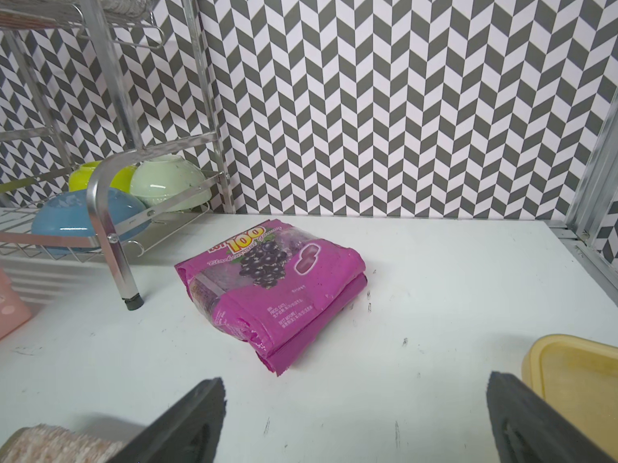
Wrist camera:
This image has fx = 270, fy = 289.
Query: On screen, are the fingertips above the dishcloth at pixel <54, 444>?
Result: Yes.
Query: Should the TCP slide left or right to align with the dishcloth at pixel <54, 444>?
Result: It's left for the dishcloth at pixel <54, 444>.
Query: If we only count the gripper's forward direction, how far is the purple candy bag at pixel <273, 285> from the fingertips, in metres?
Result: Roughly 0.141 metres ahead of the tips.
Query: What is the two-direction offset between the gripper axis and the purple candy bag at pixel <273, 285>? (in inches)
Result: Move 2.3 inches to the left and 2.7 inches down.
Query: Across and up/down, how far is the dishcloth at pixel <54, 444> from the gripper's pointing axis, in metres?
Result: In gripper coordinates, pointing the fingers straight at the dishcloth at pixel <54, 444> calls for a shift of 0.178 metres to the left and 0.100 metres down.
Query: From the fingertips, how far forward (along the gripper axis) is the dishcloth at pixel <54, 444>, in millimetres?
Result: About 32 millimetres, forward only.
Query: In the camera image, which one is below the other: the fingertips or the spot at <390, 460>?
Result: The spot at <390, 460> appears below the fingertips in the camera image.
